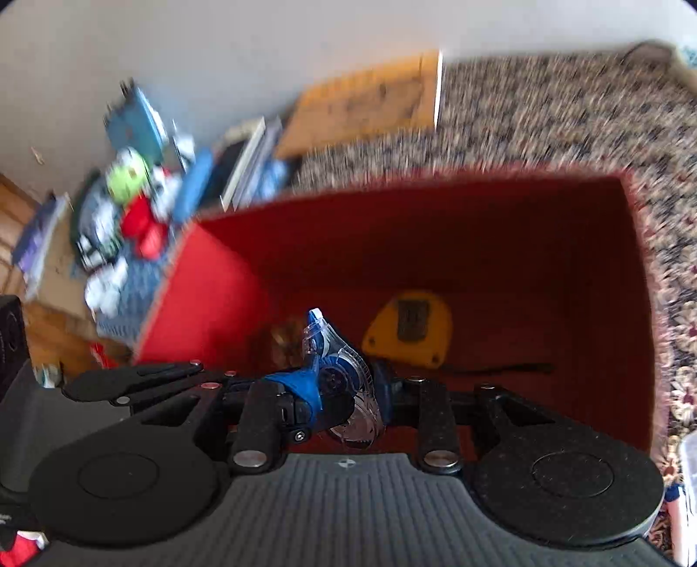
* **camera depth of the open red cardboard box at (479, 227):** 16.2 cm.
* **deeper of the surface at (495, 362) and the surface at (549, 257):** The surface at (495, 362).
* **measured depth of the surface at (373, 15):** 35.1 cm.
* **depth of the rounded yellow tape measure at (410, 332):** 22.2 cm.
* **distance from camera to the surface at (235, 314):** 27.9 cm.
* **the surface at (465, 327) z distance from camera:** 22.1 cm.
